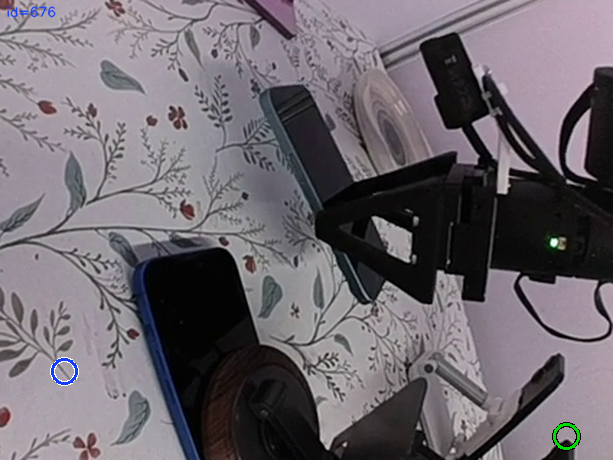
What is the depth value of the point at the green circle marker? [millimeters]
Approximately 641 millimeters.
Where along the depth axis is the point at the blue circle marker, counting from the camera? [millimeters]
Close to 177 millimeters.
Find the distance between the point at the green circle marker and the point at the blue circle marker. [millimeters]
The distance is about 728 millimeters.
